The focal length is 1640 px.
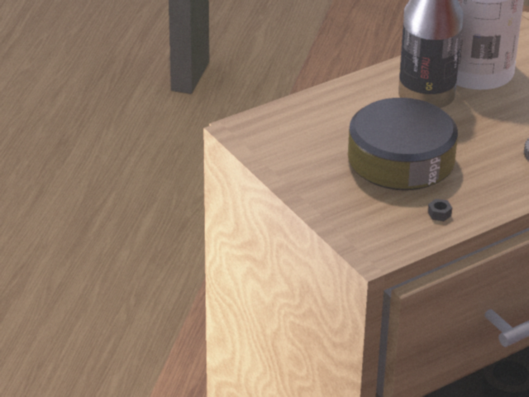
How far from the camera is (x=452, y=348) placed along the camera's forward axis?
1265mm

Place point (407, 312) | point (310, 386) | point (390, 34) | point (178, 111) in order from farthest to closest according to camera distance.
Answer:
point (178, 111), point (390, 34), point (310, 386), point (407, 312)

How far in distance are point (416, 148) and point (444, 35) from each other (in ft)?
0.377

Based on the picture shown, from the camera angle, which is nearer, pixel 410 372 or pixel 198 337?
pixel 410 372

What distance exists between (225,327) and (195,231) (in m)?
1.939

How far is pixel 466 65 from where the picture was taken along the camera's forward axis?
53.91 inches

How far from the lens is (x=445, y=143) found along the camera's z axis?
4.127 feet

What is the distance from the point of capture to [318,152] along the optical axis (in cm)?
130.6

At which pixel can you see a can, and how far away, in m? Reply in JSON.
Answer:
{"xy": [402, 143], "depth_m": 1.257}

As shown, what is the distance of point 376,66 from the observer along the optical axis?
1.407 metres

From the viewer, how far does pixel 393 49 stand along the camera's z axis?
244.9cm

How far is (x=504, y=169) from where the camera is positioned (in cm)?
129.1

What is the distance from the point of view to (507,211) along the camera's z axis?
124.8 centimetres

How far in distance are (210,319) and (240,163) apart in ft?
0.680

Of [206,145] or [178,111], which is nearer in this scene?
[206,145]

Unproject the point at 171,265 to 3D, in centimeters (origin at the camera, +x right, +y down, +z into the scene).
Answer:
(-18.6, 13.3, 327.7)

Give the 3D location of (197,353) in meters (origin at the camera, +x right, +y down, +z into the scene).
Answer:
(-0.078, 0.182, 1.916)

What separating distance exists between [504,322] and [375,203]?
0.441 ft
